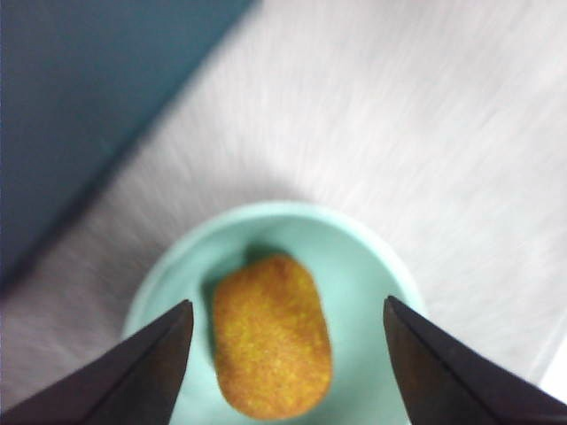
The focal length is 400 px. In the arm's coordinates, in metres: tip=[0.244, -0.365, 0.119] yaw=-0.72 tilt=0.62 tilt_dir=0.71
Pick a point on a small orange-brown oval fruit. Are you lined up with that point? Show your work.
Small orange-brown oval fruit: at (272, 336)
Spot straight below the gripper: (282, 311)
Offset right in the picture ≈ -0.004 m
Offset up in the picture ≈ -0.010 m
Picture right, in the arm's axes = (cos(yaw), sin(yaw)) = (cos(-0.72), sin(-0.72)) = (0.752, -0.659)
Picture up, in the arm's axes = (-sin(yaw), cos(yaw)) = (0.659, 0.752)
Move = offset right * picture right + offset up * picture up = -0.004 * (0.752, -0.659) + (-0.010) * (0.659, 0.752) = (-0.010, -0.005) m
New position = tip + move = (0.244, -0.365) + (-0.010, -0.005) = (0.234, -0.370) m
Distance to move = sqrt((-0.010)^2 + (-0.005)^2) = 0.011 m
Lined up (within 0.02 m)? 0.011 < 0.02, so yes
